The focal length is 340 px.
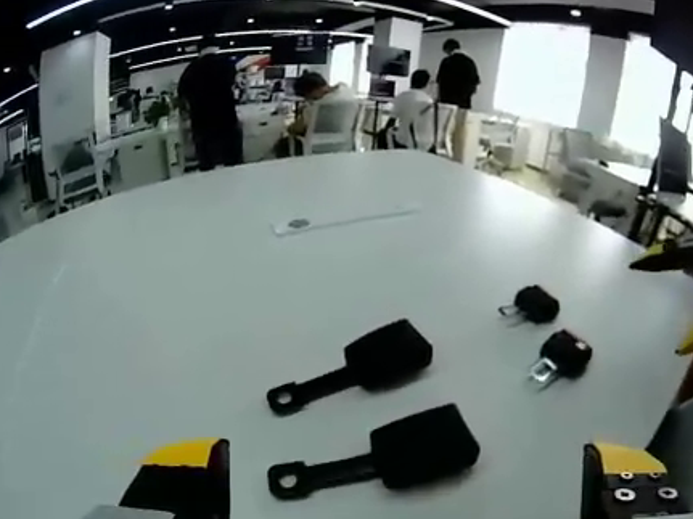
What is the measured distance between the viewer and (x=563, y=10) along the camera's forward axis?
313.6 centimetres

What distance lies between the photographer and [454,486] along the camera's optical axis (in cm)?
20.5

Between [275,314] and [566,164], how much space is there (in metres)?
2.548

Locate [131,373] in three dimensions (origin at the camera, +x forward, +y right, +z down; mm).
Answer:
(301, -240, 116)

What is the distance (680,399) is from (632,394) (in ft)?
0.233

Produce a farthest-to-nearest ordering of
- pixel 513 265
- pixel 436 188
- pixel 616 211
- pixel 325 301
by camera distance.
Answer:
pixel 616 211, pixel 436 188, pixel 513 265, pixel 325 301

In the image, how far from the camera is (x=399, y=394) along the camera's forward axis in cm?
28.8

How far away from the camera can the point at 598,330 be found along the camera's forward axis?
349 mm

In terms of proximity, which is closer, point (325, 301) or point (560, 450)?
point (560, 450)

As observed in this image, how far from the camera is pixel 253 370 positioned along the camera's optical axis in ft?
1.037

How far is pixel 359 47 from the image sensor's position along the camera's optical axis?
5.372m

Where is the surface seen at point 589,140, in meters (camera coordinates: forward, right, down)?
(2.267, 2.043, -1.090)

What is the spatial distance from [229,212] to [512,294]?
1.818 ft

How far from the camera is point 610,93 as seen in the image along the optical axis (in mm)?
3033

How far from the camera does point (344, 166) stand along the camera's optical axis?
3.274 feet

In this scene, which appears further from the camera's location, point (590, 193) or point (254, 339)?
point (590, 193)

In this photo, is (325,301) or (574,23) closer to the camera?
(325,301)

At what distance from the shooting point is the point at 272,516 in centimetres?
18.8

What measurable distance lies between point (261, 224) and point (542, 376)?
0.523m

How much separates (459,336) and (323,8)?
6372 millimetres

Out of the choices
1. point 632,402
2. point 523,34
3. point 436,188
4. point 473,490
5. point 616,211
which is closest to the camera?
point 473,490

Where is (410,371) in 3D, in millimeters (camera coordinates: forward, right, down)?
(311, 60, 109)

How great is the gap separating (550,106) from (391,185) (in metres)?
4.545
